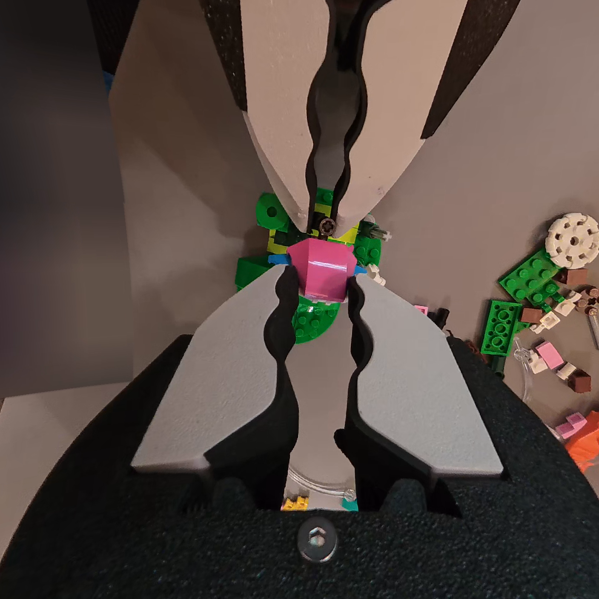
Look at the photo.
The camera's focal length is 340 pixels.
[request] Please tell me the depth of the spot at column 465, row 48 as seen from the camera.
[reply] Around 10.0 centimeters.
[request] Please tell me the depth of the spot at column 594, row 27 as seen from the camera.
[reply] Around 15.1 centimeters.
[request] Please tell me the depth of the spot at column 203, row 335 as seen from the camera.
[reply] Around 9.5 centimeters.
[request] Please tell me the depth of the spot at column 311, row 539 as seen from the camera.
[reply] Around 5.1 centimeters.
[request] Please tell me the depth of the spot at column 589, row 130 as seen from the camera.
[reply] Around 16.1 centimeters.
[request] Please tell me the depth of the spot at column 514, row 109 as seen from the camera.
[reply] Around 16.5 centimeters.
